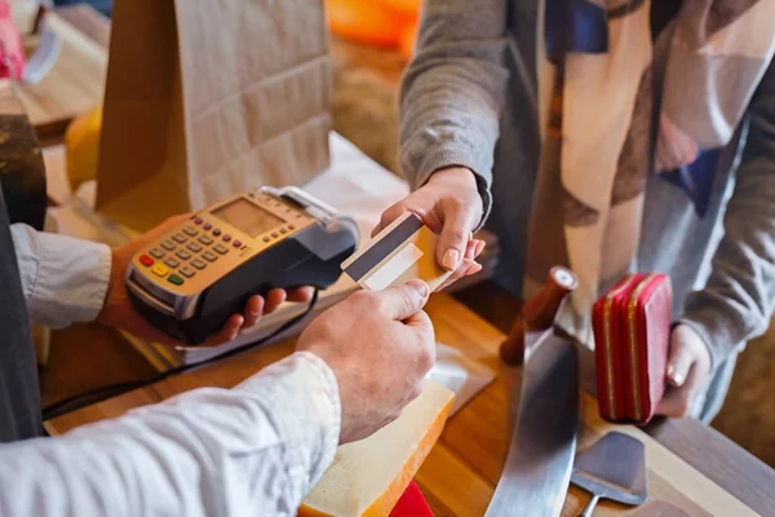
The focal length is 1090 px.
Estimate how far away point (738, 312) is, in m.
0.94
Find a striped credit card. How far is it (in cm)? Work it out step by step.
Position in the image: (398, 257)
Opposite edges: (344, 270), (435, 246)
Size in pixels = √((435 - 344)² + (270 - 246)²) = 94 px
Physical size ≈ 6.8 cm
Depth = focal length · physical size / size in pixels = 1090 · 6.8 / 94 = 78.9 cm
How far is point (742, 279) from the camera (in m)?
0.95
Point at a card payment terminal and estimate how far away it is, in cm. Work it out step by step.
Position in the image: (237, 260)
Opposite edges: (131, 299), (350, 219)
Size in pixels = √((350 - 131)² + (299 - 219)²) = 233 px
Physical size ≈ 18.2 cm
Depth = focal length · physical size / size in pixels = 1090 · 18.2 / 233 = 85.1 cm
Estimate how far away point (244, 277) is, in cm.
83.3
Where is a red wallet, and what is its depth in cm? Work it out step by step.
Position in the image: (632, 347)
Opposite edges: (624, 422), (641, 274)
Size in pixels = √((641 - 624)² + (422 - 274)²) = 149 px
Physical size ≈ 11.4 cm
Depth = focal length · physical size / size in pixels = 1090 · 11.4 / 149 = 83.4 cm
